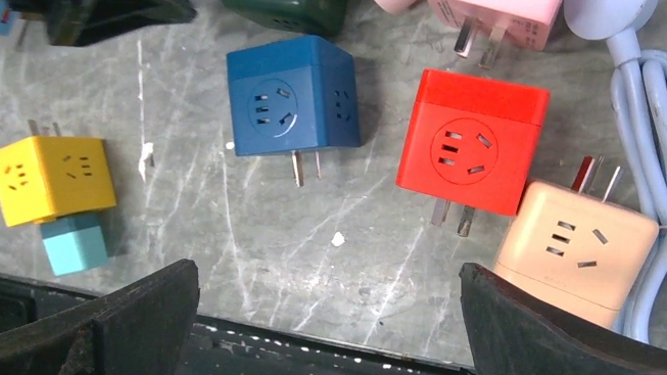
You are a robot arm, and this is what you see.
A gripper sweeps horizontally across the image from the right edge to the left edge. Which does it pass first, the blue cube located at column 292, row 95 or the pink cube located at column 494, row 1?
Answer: The pink cube.
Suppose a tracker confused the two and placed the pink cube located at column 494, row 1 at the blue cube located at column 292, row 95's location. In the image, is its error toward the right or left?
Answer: Left.
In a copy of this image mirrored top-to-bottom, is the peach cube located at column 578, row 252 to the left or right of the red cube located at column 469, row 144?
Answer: Right.
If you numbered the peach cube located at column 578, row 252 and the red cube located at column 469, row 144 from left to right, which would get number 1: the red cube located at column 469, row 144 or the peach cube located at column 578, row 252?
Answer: The red cube.
